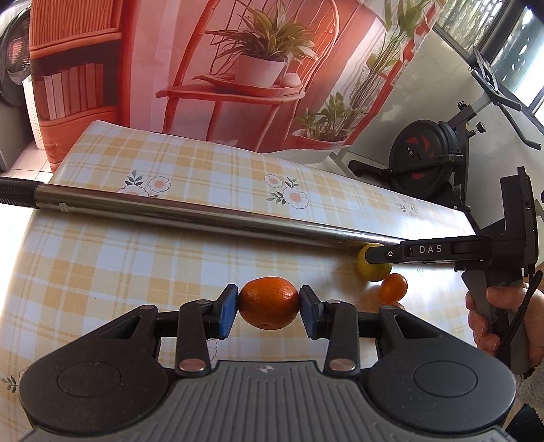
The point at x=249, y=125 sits 27 inches from the camera.
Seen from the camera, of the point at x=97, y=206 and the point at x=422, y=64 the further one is the point at x=422, y=64.
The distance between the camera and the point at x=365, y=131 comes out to 53 inches.
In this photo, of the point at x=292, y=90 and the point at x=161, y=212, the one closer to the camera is the point at x=161, y=212.
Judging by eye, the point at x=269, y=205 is 13 inches from the camera.
